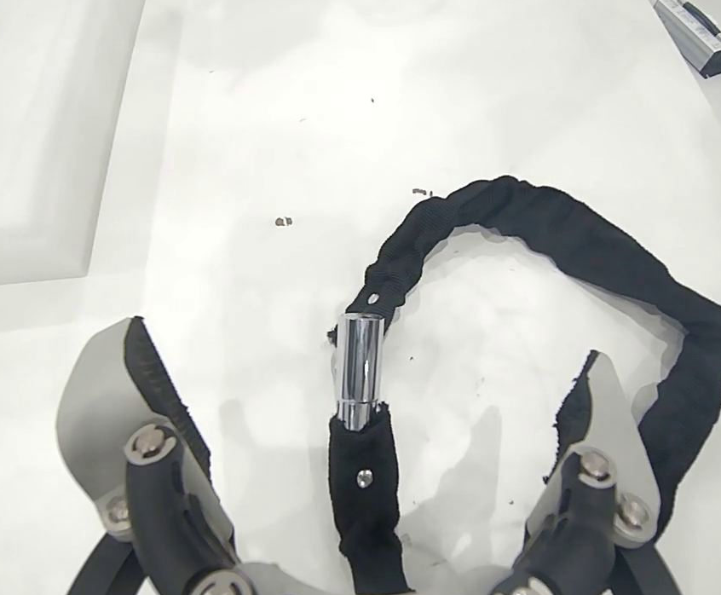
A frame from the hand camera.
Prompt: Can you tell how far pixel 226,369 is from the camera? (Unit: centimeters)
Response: about 20.1 centimeters

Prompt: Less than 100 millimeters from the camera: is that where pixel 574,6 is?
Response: no

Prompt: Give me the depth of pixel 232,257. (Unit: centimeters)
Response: about 22.7 centimeters

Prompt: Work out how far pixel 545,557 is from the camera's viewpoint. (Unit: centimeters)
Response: about 6.4 centimeters

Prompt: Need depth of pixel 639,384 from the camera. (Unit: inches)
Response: about 7.6 inches

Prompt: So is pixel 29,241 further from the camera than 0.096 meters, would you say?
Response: yes

